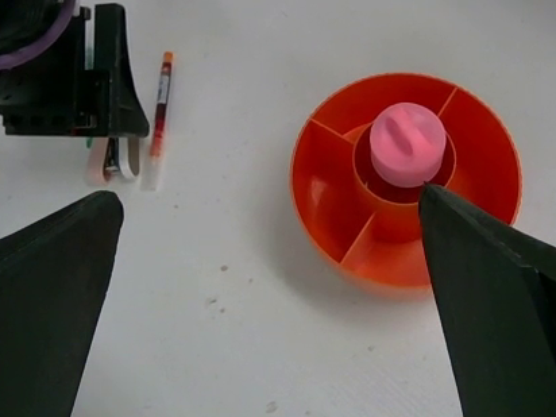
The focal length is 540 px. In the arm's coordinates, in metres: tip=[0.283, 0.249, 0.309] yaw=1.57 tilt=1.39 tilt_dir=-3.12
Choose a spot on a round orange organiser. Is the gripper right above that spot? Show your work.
Round orange organiser: pixel (370, 215)
Spot straight below the gripper: (336, 341)
Gap right in the picture ≈ 0.031 m
Gap up in the picture ≈ 0.062 m
Picture right, in the arm's axes = (cos(yaw), sin(yaw)) = (cos(1.57), sin(1.57)) = (0.001, 1.000)
Picture up, in the arm's axes = (-sin(yaw), cos(yaw)) = (-1.000, 0.001)
Move = gap right * picture right + gap up * picture up = 0.031 * (0.001, 1.000) + 0.062 * (-1.000, 0.001) = (-0.062, 0.031) m
Goal = tip + move = (0.283, 0.249) + (-0.062, 0.031) = (0.221, 0.280) m
Distance to move = sqrt((-0.062)^2 + 0.031^2) = 0.069 m
Lined up (within 0.02 m)? 0.069 >= 0.02, so no
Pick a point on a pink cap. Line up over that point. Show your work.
Pink cap: pixel (409, 136)
Spot straight below the gripper: (336, 341)
Gap right in the picture ≈ 0.054 m
Gap up in the picture ≈ 0.080 m
Picture right, in the arm's axes = (cos(yaw), sin(yaw)) = (cos(1.57), sin(1.57)) = (0.001, 1.000)
Picture up, in the arm's axes = (-sin(yaw), cos(yaw)) = (-1.000, 0.001)
Move = gap right * picture right + gap up * picture up = 0.054 * (0.001, 1.000) + 0.080 * (-1.000, 0.001) = (-0.080, 0.054) m
Goal = tip + move = (0.283, 0.249) + (-0.080, 0.054) = (0.203, 0.303) m
Distance to move = sqrt((-0.080)^2 + 0.054^2) = 0.097 m
Already lined up (within 0.02 m)? 0.097 >= 0.02, so no
